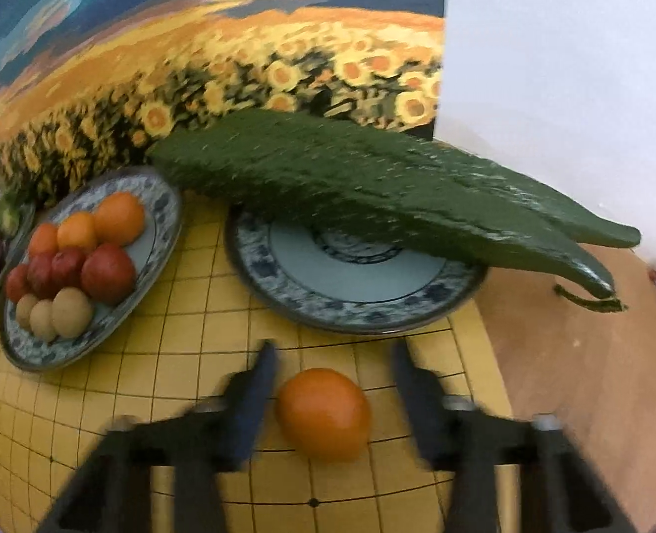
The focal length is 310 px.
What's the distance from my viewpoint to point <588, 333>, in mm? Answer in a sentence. The depth of point <588, 333> is 126 mm.
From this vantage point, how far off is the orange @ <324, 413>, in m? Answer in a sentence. The distance from the camera to the orange @ <324, 413> is 0.087 m.
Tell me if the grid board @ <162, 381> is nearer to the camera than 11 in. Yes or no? Yes
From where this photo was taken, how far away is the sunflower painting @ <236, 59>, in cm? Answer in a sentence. The estimated depth of the sunflower painting @ <236, 59> from the camera is 16.7 cm.
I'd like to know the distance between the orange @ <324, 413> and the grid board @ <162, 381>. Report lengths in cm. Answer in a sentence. The grid board @ <162, 381> lies at a distance from the orange @ <324, 413> of about 8.2 cm.
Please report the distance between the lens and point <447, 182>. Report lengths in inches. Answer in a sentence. Point <447, 182> appears at a camera distance of 4.9 in.
